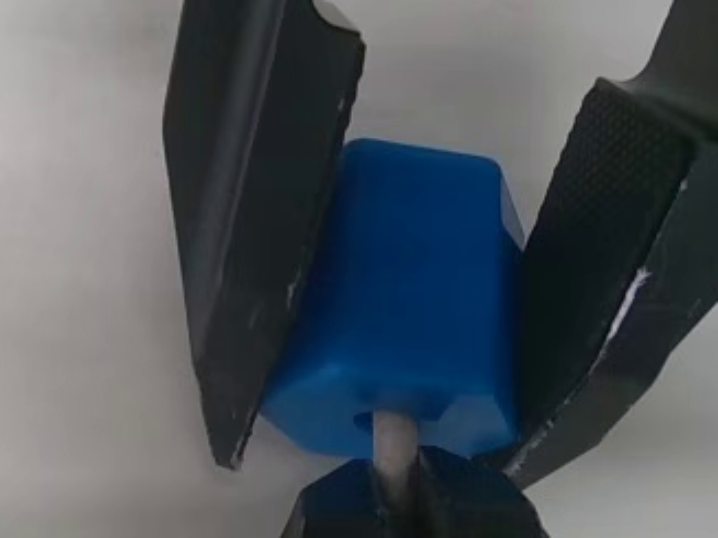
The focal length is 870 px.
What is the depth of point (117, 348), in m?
0.108
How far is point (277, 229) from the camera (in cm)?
7.5
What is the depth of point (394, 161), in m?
0.092
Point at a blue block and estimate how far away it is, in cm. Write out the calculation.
Position in the image: (405, 297)
Edge pixels: (390, 408), (396, 142)
Span in pixels = √((396 − 390)² + (408 − 142)²) = 266 px
Physical span ≈ 2.9 cm
Distance from the camera = focal length × physical span / span in pixels = 870 × 2.9 / 266 = 9.5 cm
